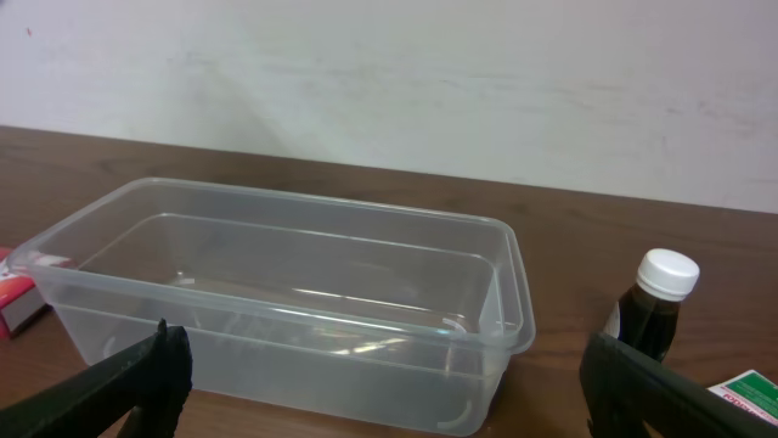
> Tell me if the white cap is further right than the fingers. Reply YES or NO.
YES
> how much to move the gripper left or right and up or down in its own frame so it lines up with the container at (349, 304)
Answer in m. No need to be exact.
left 0.03 m and down 0.15 m
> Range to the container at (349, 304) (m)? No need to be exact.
about 0.35 m
